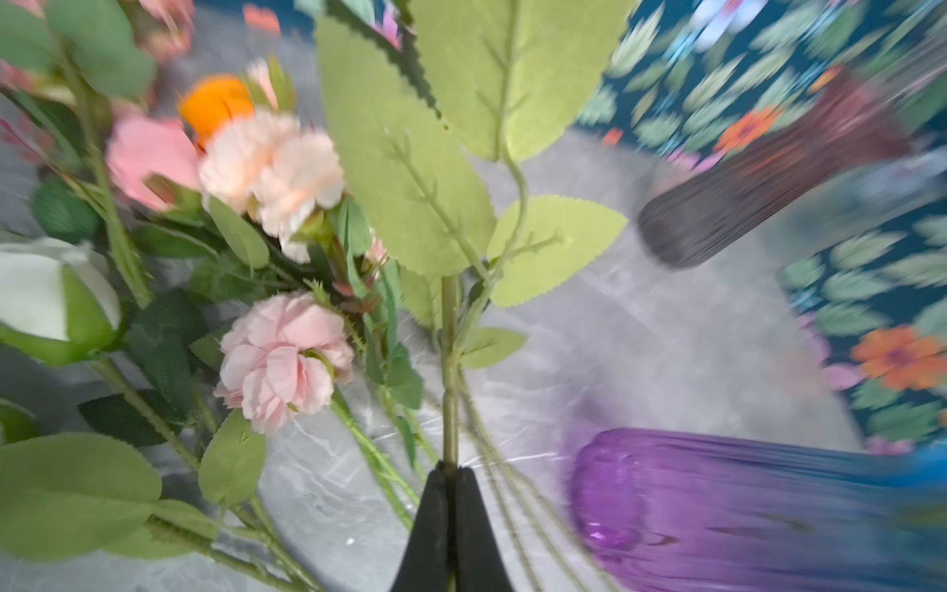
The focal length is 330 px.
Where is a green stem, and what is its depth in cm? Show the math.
Position in the image: (103, 364)
Edges: (98, 360), (197, 470)
Apparent size = sqrt((197 - 98)^2 + (470 - 360)^2) = 148 px
Physical size: about 7.5 cm
Depth = focal length * physical size / apparent size = 330 * 7.5 / 148 = 16.7 cm
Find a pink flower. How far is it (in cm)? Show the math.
Position in the image: (287, 352)
Edges: (240, 318), (324, 403)
Apparent size = sqrt((324 - 240)^2 + (403 - 318)^2) = 120 px
Physical size: about 6.2 cm
Depth = focal length * physical size / apparent size = 330 * 6.2 / 120 = 17.1 cm
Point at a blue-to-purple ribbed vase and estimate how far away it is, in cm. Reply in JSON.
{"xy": [698, 512], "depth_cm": 21.6}
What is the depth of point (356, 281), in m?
0.196
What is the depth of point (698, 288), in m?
0.466
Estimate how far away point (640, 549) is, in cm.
24.1
